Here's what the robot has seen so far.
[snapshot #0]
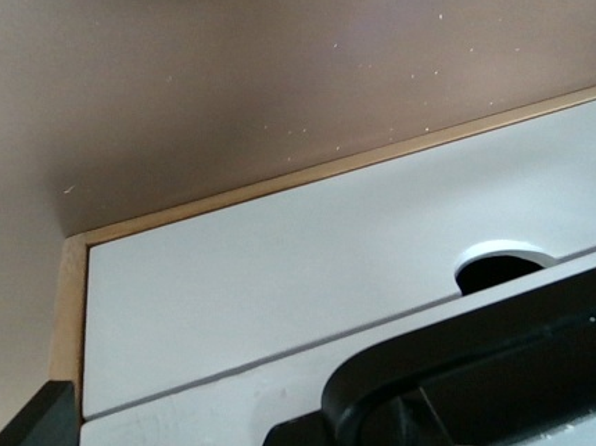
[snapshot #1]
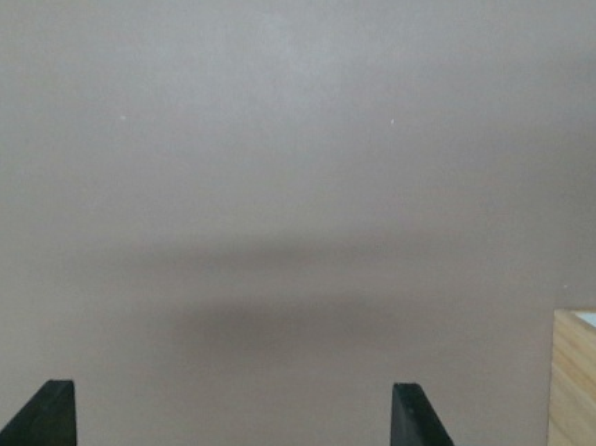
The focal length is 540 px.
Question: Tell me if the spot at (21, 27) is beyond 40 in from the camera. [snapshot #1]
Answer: no

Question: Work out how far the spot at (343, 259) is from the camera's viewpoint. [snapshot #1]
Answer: approx. 22.8 in

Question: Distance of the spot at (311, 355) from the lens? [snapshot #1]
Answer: approx. 23.6 in

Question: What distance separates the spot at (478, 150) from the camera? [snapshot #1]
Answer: approx. 22.1 in

